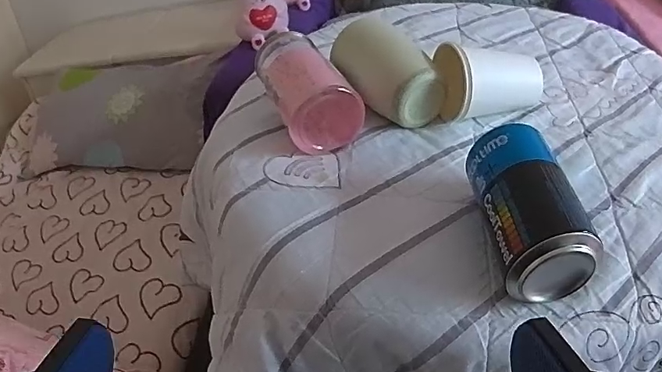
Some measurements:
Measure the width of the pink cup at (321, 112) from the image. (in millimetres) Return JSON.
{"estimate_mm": 60}

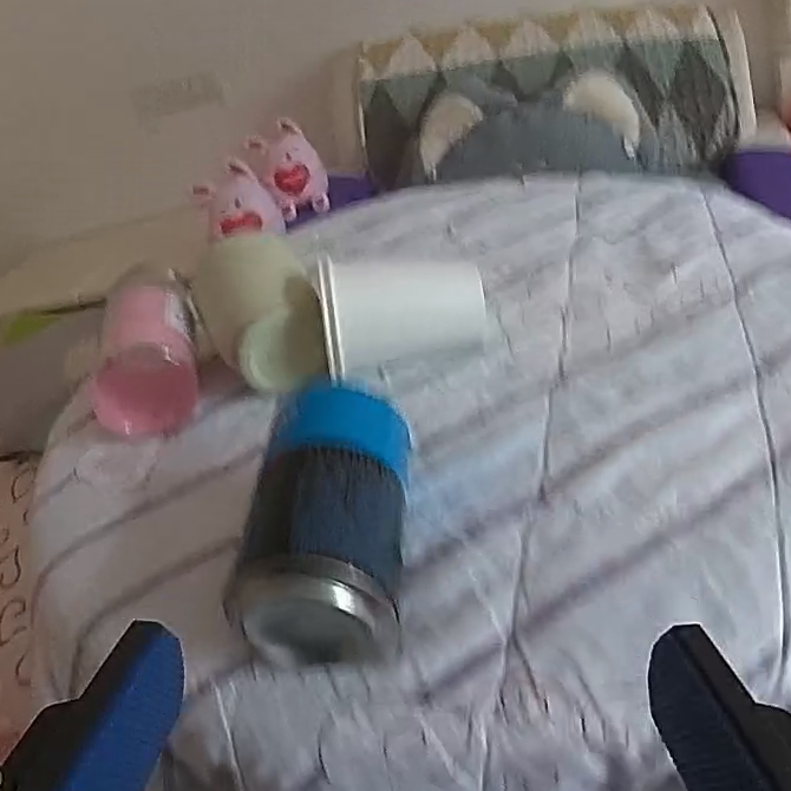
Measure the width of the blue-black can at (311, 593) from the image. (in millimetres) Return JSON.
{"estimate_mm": 58}

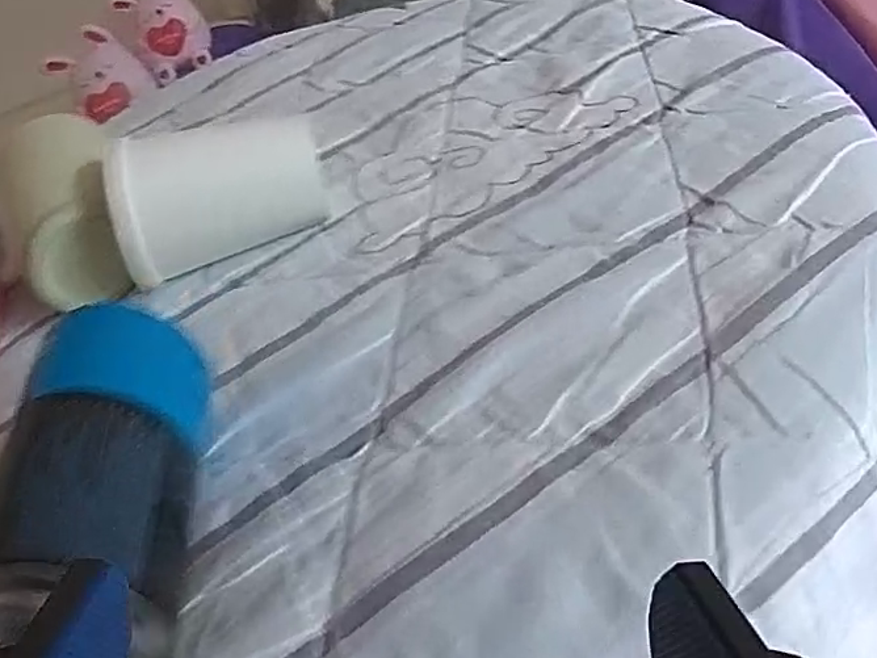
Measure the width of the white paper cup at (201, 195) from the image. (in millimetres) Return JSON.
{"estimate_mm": 60}

